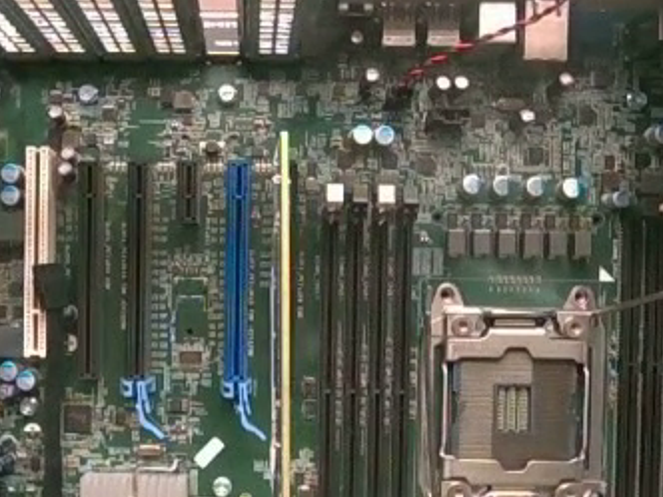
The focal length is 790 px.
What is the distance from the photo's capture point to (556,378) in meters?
0.336

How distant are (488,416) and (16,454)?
0.199m

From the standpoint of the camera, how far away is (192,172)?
0.318 m

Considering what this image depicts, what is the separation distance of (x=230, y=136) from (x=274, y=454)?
13.4 cm

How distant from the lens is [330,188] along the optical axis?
12.43 inches

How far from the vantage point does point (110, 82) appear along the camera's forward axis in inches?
12.88

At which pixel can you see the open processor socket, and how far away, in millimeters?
(516, 412), 334 millimeters

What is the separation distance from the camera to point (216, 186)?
1.080 feet

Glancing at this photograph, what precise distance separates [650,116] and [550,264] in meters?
0.075

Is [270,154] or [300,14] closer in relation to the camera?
[300,14]

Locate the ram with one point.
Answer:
(282, 358)

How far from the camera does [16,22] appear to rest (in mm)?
278

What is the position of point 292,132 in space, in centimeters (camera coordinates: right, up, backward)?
(-1.7, 4.8, -33.4)

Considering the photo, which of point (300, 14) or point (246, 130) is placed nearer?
point (300, 14)

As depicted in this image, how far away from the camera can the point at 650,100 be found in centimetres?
35.0

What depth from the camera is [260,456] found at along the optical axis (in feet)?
1.066

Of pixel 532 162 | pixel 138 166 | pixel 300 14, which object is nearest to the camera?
pixel 300 14

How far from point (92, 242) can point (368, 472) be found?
14.8 cm

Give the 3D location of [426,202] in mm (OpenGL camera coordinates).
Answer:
(39, 19, -337)
